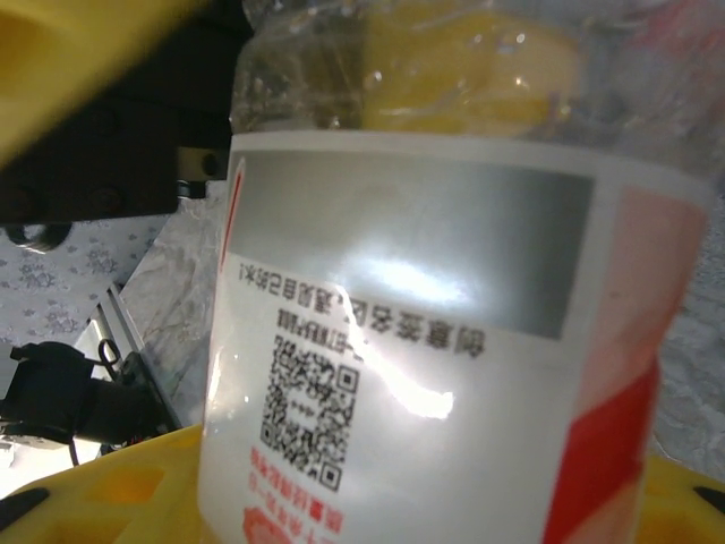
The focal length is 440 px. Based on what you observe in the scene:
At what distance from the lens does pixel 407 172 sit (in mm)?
50

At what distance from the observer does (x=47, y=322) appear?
687 millimetres

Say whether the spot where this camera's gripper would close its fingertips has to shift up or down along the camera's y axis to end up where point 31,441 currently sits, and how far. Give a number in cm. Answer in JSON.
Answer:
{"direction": "down", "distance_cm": 12.6}

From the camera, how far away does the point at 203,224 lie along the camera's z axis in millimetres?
607

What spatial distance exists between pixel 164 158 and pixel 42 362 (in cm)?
41.1

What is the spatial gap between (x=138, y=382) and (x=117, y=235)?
0.973 feet

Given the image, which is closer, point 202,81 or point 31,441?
point 202,81

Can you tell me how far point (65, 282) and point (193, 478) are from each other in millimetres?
759

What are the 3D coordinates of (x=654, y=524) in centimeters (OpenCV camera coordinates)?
(4.0, 3.5, 6.1)

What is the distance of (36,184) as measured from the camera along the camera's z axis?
0.08 metres

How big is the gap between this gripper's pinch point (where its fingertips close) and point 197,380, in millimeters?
416

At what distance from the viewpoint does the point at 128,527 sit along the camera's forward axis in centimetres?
5.5

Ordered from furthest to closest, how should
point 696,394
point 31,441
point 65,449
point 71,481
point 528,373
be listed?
point 65,449 → point 31,441 → point 696,394 → point 71,481 → point 528,373

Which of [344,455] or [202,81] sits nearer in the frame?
[344,455]

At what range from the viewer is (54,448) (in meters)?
0.45

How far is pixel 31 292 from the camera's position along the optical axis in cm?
65.9

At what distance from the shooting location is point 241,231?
6.2cm

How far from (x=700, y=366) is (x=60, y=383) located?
49.5cm

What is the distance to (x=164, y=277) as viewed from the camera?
2.013 feet

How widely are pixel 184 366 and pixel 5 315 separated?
1.219ft

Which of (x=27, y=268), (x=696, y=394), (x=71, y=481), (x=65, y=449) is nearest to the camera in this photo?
(x=71, y=481)

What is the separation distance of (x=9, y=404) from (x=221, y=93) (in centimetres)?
41.0

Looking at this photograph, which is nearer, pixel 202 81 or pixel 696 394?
pixel 202 81

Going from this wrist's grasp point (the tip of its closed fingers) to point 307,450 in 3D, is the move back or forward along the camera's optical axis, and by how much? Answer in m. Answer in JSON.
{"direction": "back", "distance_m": 0.040}

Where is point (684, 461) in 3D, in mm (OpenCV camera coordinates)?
(147, 87, 201)

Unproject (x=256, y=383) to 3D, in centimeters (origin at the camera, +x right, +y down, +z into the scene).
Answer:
(-1.4, 1.5, 5.9)

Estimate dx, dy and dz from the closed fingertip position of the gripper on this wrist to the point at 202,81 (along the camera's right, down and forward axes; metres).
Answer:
(-0.041, -0.083, 0.015)
